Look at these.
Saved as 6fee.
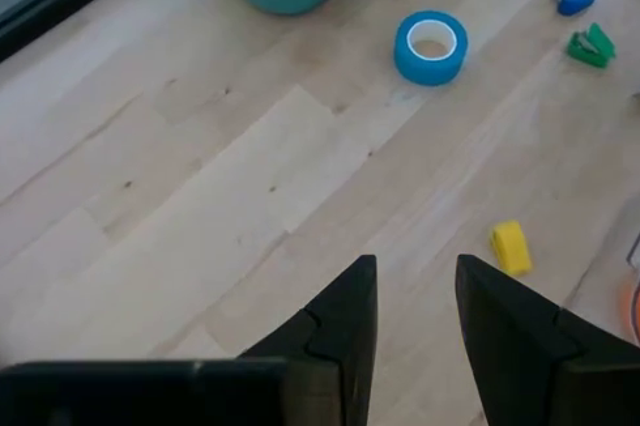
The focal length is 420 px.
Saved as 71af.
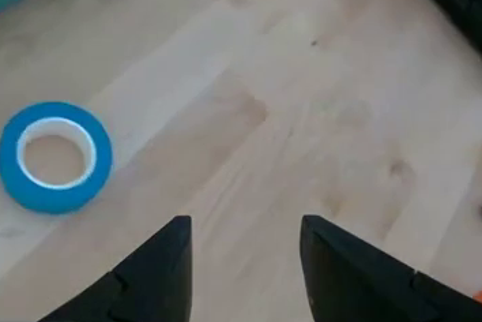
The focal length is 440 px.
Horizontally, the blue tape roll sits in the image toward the left.
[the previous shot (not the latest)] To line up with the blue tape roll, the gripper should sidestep right.
